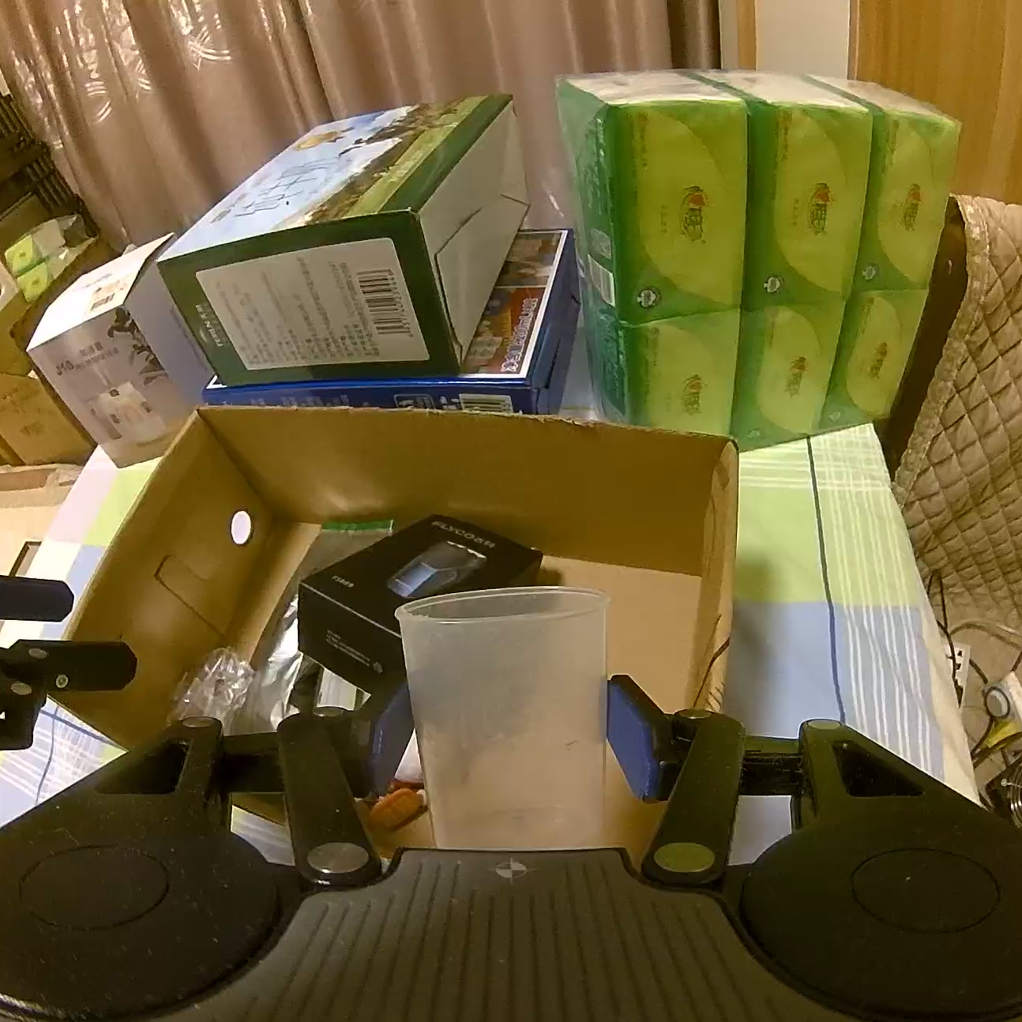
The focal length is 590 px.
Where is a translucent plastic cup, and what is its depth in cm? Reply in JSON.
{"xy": [505, 668], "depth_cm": 12.4}
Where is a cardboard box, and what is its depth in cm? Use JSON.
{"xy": [355, 258], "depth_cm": 30.2}
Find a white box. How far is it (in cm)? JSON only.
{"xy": [114, 347], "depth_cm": 40.9}
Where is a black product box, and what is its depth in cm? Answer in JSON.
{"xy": [347, 625], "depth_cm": 26.6}
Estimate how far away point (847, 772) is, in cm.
7.6
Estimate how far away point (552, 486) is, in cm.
32.7
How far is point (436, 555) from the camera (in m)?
0.332
